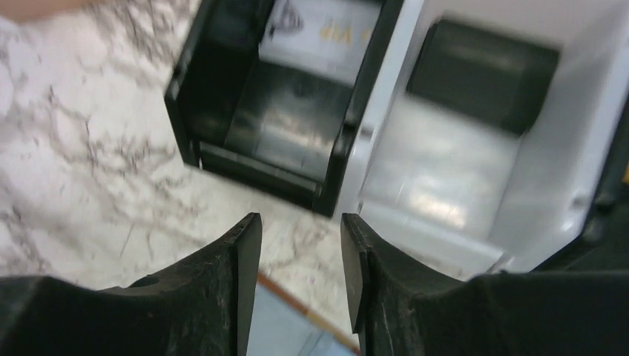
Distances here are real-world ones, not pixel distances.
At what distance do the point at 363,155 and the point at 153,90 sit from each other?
21.6cm

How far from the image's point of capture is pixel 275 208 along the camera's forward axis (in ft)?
0.861

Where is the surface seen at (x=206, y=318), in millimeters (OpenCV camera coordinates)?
(-24, 30, 70)

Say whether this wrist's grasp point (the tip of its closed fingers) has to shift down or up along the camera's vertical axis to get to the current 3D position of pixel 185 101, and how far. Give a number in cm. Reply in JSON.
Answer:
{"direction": "up", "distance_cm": 6.9}

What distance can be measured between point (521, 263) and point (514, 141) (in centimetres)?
9.5

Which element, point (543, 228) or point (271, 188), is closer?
point (543, 228)

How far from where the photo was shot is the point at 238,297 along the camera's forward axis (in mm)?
98

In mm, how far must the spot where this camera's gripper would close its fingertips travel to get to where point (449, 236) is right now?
102

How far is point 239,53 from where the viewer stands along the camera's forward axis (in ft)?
0.799

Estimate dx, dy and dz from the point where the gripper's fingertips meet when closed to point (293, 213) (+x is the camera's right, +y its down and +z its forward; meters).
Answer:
(-0.012, 0.008, 0.111)

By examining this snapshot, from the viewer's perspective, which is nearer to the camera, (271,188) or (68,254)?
(271,188)

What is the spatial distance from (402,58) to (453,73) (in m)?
0.077

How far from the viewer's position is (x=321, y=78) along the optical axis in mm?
260

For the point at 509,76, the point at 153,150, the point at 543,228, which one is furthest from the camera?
the point at 153,150

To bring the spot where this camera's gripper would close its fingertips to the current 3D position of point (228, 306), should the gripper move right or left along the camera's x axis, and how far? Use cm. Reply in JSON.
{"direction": "left", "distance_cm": 1.7}

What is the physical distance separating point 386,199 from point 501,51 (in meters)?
0.134

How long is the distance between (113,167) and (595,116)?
1.150 feet

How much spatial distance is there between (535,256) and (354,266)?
0.131 metres

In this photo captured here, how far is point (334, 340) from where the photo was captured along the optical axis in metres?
0.248

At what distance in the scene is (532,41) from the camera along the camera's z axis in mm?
223

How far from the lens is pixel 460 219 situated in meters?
0.237

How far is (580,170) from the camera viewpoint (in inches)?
6.37

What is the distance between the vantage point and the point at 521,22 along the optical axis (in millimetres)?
211

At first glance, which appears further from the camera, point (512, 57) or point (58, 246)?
point (58, 246)

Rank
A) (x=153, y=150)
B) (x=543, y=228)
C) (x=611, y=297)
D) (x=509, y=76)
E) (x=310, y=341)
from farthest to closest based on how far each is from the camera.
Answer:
1. (x=153, y=150)
2. (x=310, y=341)
3. (x=509, y=76)
4. (x=543, y=228)
5. (x=611, y=297)

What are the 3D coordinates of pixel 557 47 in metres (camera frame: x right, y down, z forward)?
(0.166, -0.092, 0.220)

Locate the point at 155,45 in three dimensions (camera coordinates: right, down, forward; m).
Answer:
(-0.147, -0.123, 0.290)
